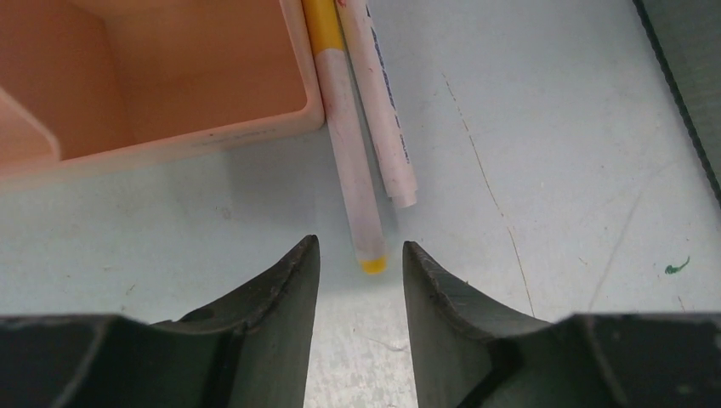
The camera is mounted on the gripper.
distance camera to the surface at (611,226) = 16.2 centimeters
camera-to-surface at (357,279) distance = 16.3 centimeters
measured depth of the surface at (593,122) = 15.7 centimeters
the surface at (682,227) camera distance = 16.3 centimeters
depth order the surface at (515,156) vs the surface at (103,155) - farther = the surface at (515,156)
